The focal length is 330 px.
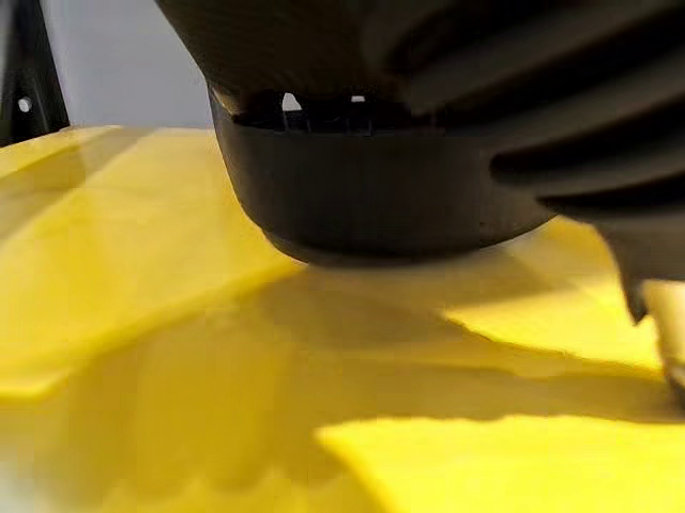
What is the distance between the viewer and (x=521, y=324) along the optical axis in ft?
0.347

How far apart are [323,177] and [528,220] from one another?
0.083m

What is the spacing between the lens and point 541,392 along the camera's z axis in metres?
0.084

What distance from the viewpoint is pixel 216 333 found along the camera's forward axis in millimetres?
106

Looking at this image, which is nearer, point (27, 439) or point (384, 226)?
point (27, 439)

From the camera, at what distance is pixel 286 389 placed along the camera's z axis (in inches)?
3.47

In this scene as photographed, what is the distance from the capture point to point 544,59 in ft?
0.155

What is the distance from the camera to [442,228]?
0.134 metres

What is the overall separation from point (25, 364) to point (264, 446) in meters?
0.080

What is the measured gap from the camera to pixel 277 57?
7.8 cm

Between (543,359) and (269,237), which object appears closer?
(543,359)

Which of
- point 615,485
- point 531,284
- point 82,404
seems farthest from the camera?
point 531,284

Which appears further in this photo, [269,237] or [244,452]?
[269,237]

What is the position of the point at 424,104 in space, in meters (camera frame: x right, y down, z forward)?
(0.014, -0.031, 0.061)

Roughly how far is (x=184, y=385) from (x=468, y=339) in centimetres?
8.1

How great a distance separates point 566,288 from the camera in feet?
0.394

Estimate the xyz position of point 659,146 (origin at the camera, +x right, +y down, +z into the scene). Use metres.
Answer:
(0.045, -0.019, 0.049)

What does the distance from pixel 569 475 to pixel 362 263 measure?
90 mm

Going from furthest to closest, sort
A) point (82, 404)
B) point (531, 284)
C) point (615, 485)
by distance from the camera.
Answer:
point (531, 284)
point (82, 404)
point (615, 485)

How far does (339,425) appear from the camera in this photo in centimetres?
7.9

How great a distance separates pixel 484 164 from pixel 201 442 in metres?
0.124

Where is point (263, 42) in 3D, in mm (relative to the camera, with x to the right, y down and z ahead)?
(-19, -52, 75)

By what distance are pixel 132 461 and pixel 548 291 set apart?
13.1 cm
